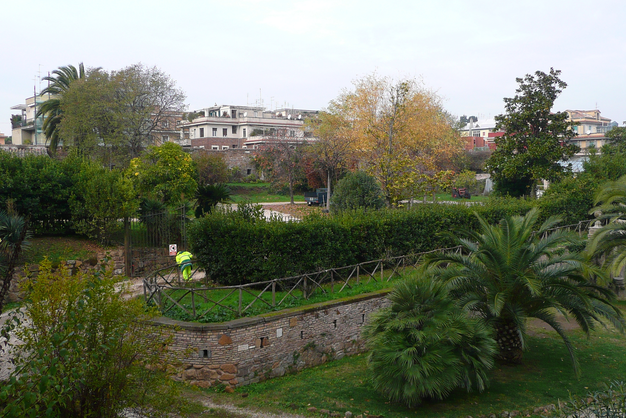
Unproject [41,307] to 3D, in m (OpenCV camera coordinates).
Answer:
(-2.78, 1.01, 5.33)

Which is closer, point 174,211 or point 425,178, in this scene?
point 174,211

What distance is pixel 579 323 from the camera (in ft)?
34.6

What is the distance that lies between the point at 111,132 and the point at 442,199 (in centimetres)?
2715

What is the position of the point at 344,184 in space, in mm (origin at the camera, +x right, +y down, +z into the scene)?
(1291, -990, 20337)

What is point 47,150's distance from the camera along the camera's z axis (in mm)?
39259

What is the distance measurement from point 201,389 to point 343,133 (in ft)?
82.1

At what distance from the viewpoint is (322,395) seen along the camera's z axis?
10131 mm

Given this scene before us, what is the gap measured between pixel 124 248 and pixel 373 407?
1136 cm

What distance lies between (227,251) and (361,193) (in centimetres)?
781

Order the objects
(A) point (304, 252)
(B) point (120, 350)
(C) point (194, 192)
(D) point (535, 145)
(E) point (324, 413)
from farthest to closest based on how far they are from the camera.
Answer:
(D) point (535, 145) → (C) point (194, 192) → (A) point (304, 252) → (E) point (324, 413) → (B) point (120, 350)

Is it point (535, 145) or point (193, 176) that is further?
point (535, 145)

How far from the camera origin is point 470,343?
9534mm

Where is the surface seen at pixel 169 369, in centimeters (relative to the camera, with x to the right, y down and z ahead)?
(-177, 199, 639)

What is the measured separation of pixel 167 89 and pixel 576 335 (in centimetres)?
3172

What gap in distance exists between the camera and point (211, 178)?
42.2m

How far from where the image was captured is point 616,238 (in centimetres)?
1568

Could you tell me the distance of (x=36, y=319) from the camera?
5291mm

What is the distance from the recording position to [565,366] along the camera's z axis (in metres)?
11.4

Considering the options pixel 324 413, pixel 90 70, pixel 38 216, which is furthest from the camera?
pixel 90 70

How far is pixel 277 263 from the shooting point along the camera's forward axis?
13033 millimetres

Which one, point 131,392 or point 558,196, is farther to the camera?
point 558,196

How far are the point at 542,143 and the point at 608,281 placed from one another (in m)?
19.2
